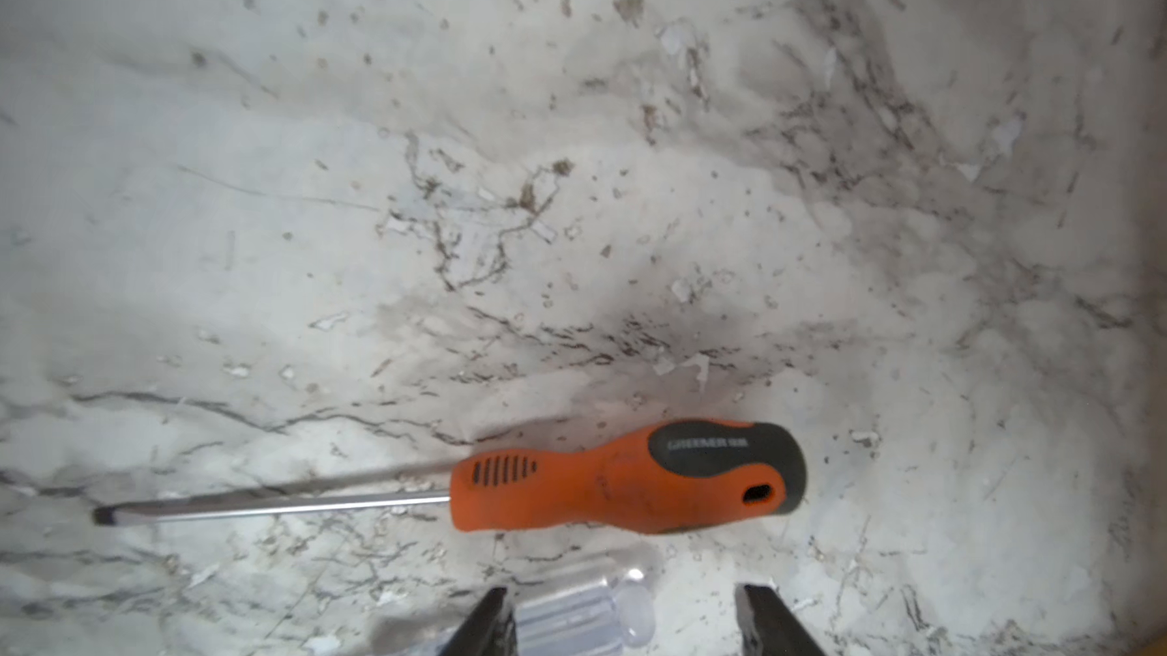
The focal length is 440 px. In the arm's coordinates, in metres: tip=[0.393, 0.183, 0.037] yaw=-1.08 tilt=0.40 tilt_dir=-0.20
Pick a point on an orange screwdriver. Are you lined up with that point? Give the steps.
Orange screwdriver: at (600, 476)
Spot straight below the gripper: (594, 550)
Gap right in the picture ≈ -0.002 m
Gap up in the picture ≈ 0.026 m
Picture right, in the arm's axes = (cos(yaw), sin(yaw)) = (cos(-1.08), sin(-1.08)) = (0.471, -0.882)
Picture up, in the arm's axes = (-sin(yaw), cos(yaw)) = (0.882, 0.471)
Move = gap right · picture right + gap up · picture up = -0.002 · (0.471, -0.882) + 0.026 · (0.882, 0.471) = (0.022, 0.014) m
New position = tip + move = (0.393, 0.183) + (0.022, 0.014) = (0.415, 0.197) m
Length of the move = √(0.022² + 0.014²) = 0.026 m
Lined up (within 0.02 m)? 0.026 ≥ 0.02, so no
